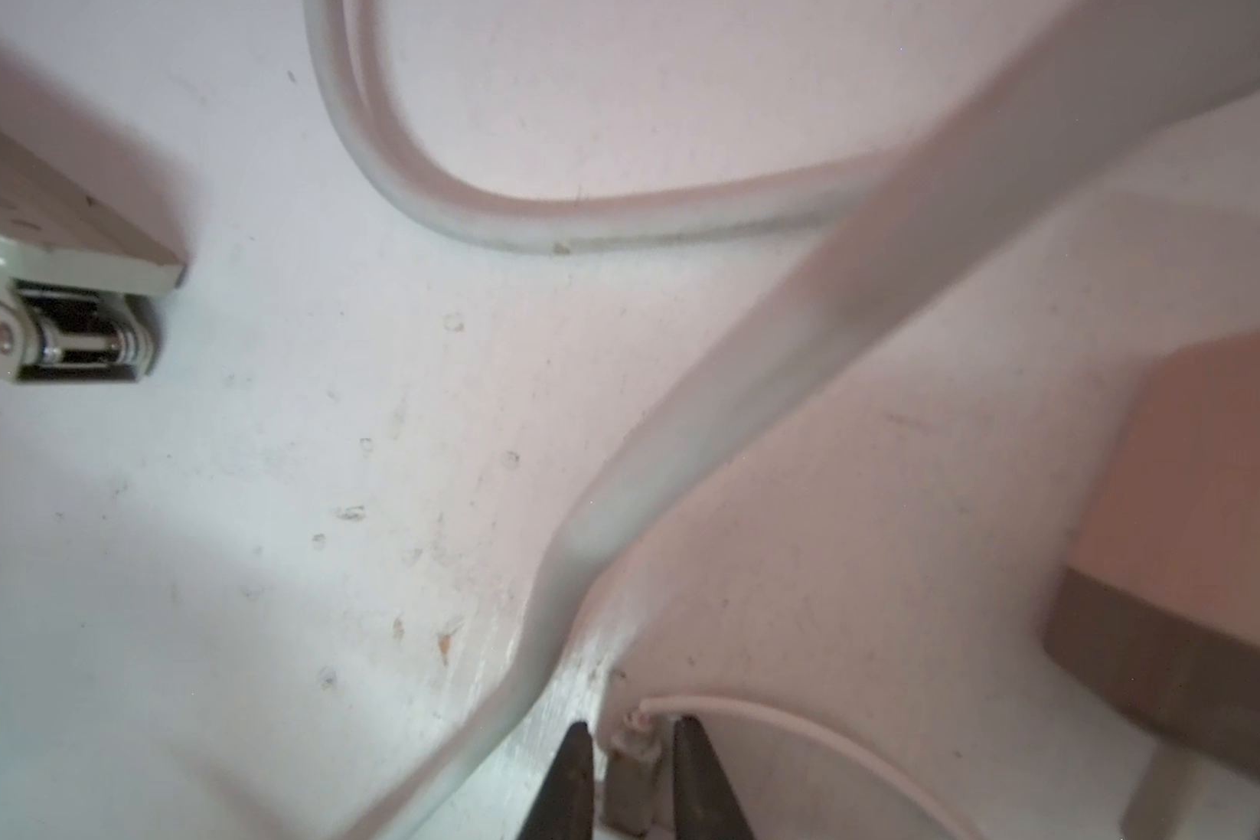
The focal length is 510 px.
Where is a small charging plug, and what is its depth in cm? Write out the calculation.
Pixel: (631, 779)
Opposite edges: (624, 832), (640, 711)
Span in pixels = √((640 - 624)² + (832 - 711)²) = 122 px
Physical span ≈ 2.2 cm
Depth = focal length · physical span / span in pixels = 510 · 2.2 / 122 = 9.2 cm
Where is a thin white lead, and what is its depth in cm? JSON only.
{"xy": [811, 723], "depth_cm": 9.1}
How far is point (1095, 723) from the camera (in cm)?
7.9
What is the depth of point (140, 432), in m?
0.131
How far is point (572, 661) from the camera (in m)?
0.103
